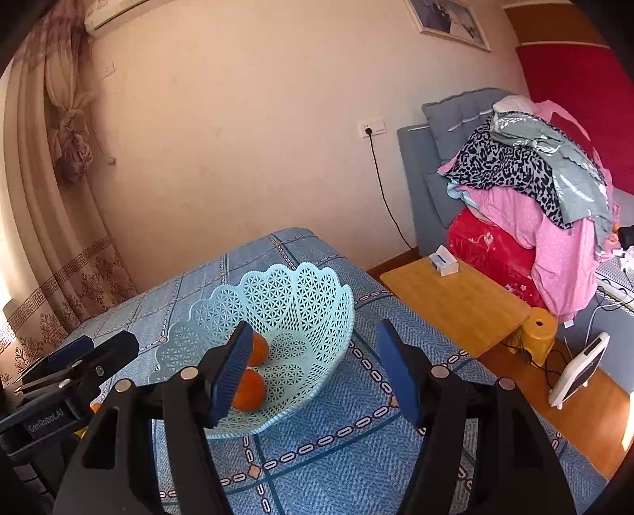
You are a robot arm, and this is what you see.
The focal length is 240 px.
Camera distance of the point at (489,290)?
Options: 78 centimeters | 118 centimeters | 181 centimeters
78 centimeters

Can you tell how far the point at (367,372) is from the camera?
Options: 20 centimeters | 7 centimeters | 10 centimeters | 14 centimeters
20 centimeters

Please report the distance between the lens and the point at (334,217).
Options: 72 centimeters | 134 centimeters
134 centimeters

How far from the point at (410,402) is the point at (471,157)?
Options: 140 centimeters | 272 centimeters
140 centimeters

I need the actual distance from the point at (164,82) to the point at (367,372), not the on-screen one.
Options: 95 centimeters | 139 centimeters | 65 centimeters
139 centimeters

